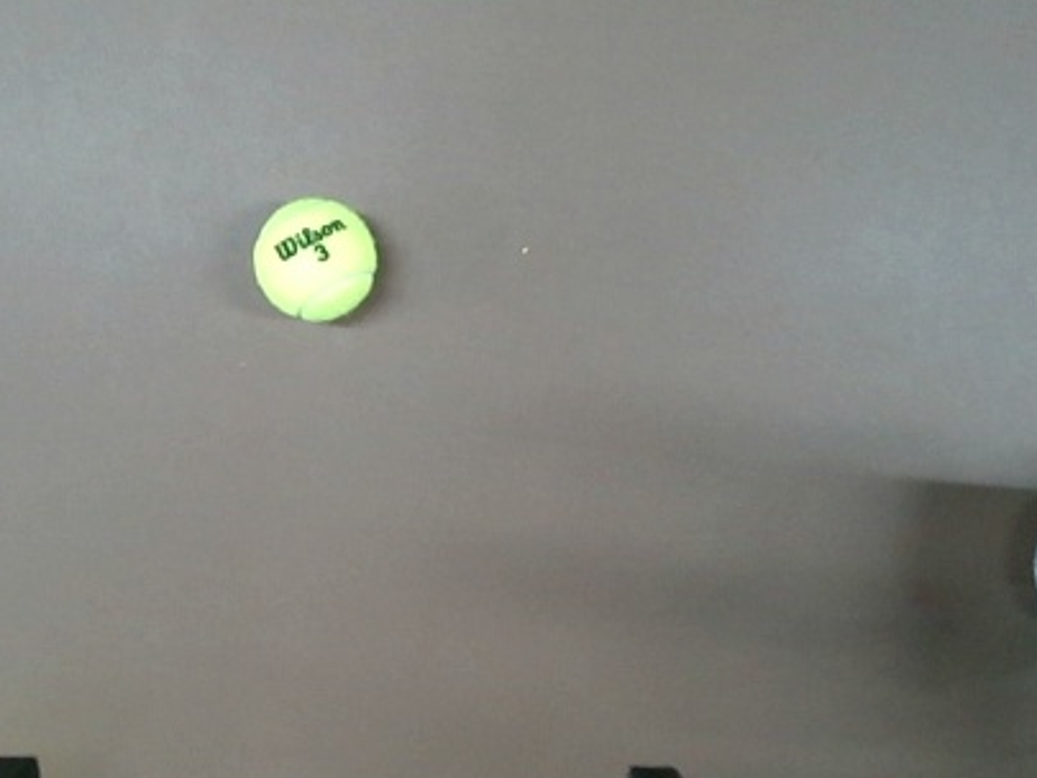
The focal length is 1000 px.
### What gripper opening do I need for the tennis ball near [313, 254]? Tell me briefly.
Best guess: 6.8 centimeters.

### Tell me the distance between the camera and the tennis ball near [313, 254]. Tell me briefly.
Depth: 53.7 centimeters.

